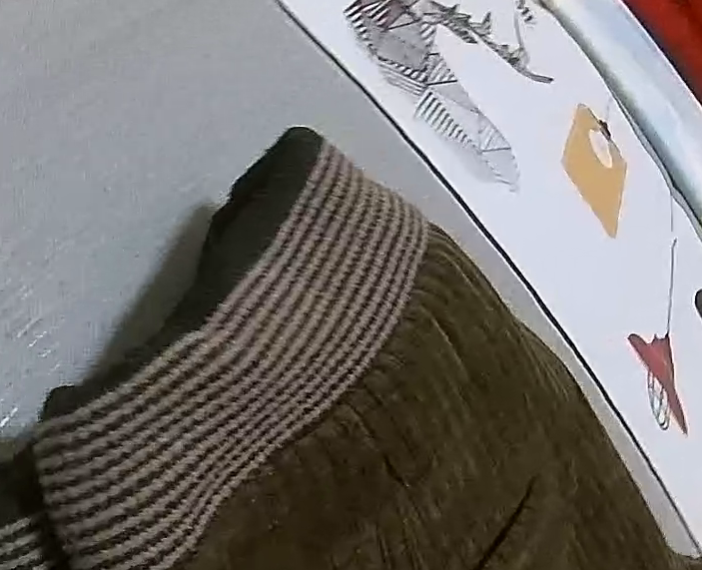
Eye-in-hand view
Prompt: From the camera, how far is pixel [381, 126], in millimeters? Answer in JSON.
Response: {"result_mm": 315}

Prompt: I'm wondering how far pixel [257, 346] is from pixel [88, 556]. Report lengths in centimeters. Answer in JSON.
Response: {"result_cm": 5.4}

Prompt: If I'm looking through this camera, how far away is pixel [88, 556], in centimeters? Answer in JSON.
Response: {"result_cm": 11.9}

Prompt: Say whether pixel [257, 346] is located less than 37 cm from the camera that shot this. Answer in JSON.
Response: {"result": true}

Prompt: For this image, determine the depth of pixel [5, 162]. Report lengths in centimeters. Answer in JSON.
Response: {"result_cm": 18.5}

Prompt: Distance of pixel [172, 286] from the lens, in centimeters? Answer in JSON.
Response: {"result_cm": 20.4}

